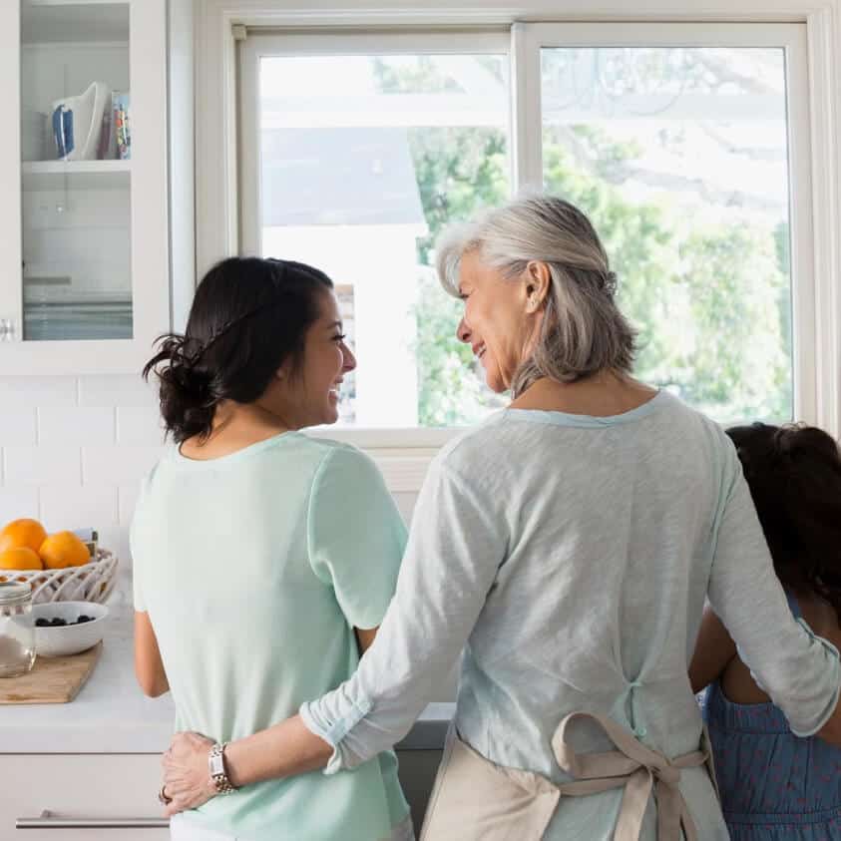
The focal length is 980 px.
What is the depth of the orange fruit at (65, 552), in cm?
177.6
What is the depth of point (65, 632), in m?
1.60
